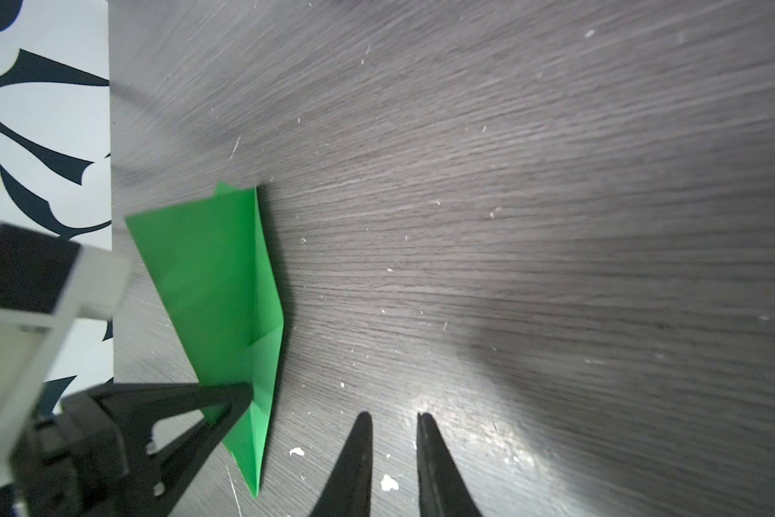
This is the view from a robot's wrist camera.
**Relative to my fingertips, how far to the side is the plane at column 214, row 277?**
11.5 cm left to line up with the plane at column 214, row 277.

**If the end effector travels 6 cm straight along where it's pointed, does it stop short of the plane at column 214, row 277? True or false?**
true

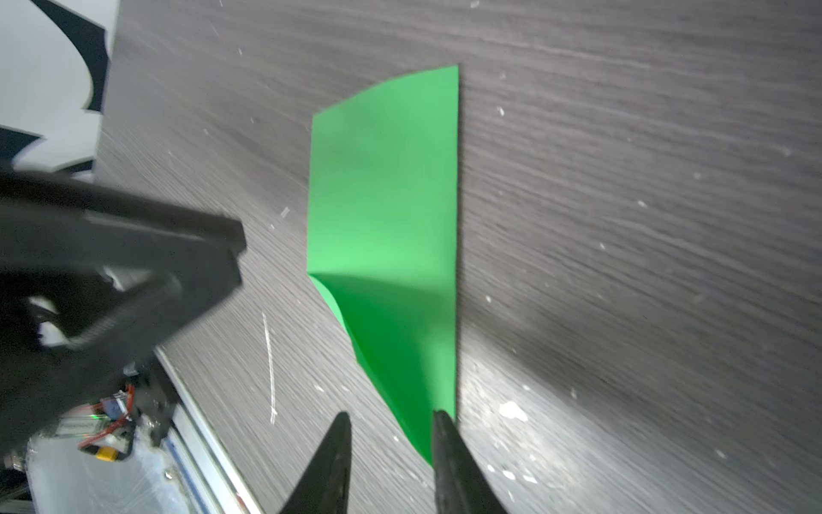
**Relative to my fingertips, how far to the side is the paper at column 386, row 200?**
0.2 cm left to line up with the paper at column 386, row 200.

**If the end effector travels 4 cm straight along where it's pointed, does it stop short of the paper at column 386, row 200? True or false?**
true

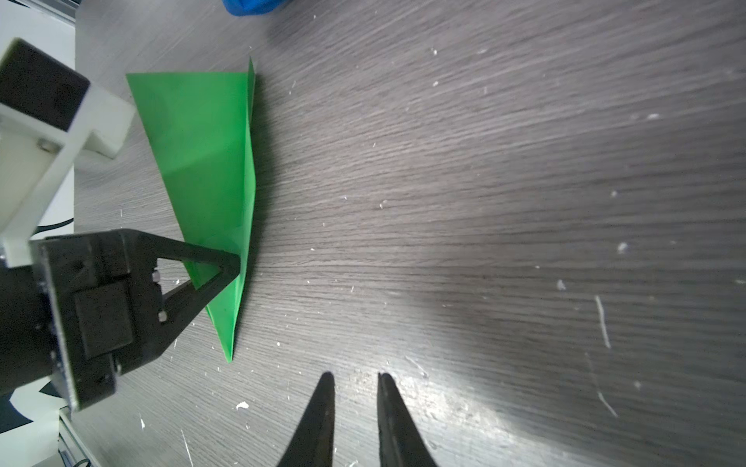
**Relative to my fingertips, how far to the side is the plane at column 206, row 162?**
10.4 cm left to line up with the plane at column 206, row 162.

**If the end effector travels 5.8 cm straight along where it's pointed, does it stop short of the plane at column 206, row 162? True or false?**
true

